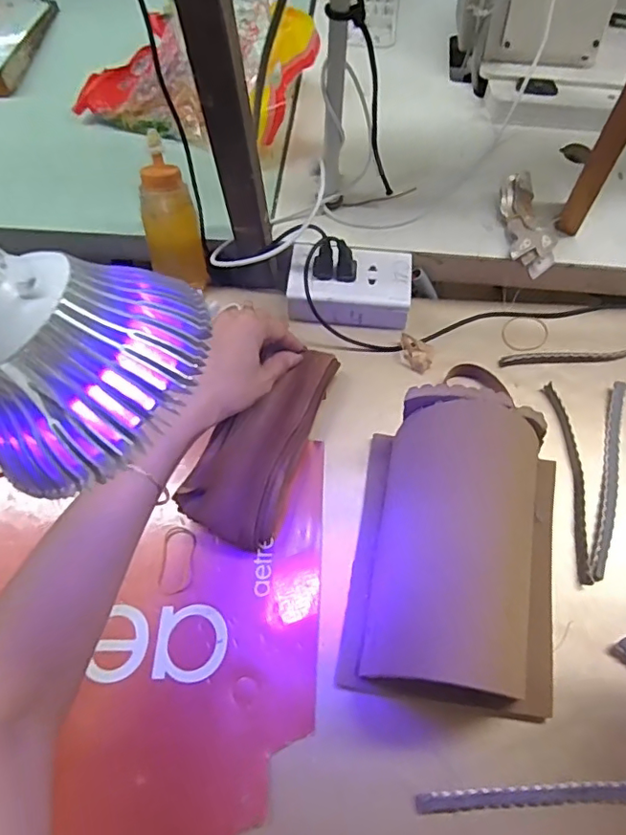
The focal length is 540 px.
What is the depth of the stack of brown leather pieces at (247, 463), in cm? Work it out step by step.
Endpoints: (326, 353), (213, 536)
Real span ~ 18.2 cm
Span in pixels = sqrt((326 - 213)**2 + (536 - 353)**2) = 215 px
Distance from the camera = focal length * real span / span in pixels = 540 * 18.2 / 215 = 45.7 cm
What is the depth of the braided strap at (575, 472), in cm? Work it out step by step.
Endpoints: (551, 382), (590, 586)
Real span ~ 18.5 cm
Span in pixels = sqrt((590 - 551)**2 + (586 - 382)**2) = 208 px
Distance from the camera = focal length * real span / span in pixels = 540 * 18.5 / 208 = 48.0 cm
